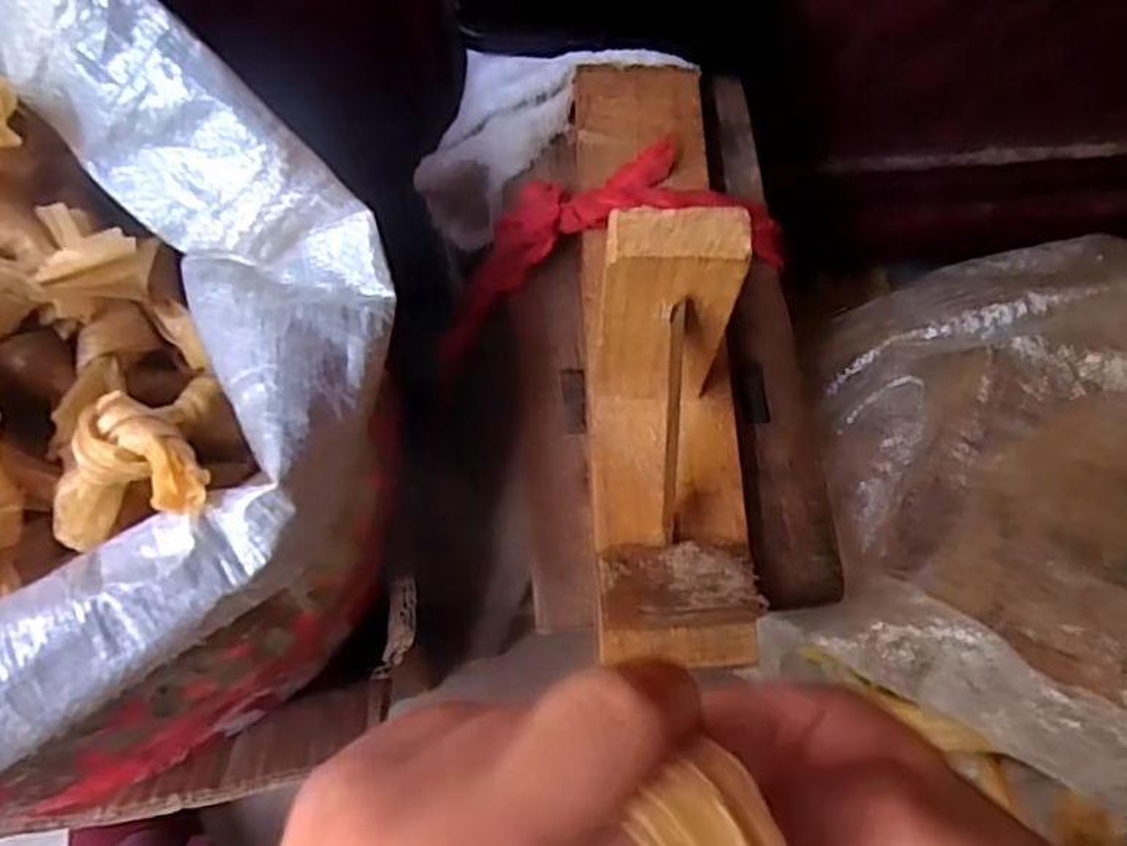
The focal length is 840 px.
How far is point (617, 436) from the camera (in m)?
0.256
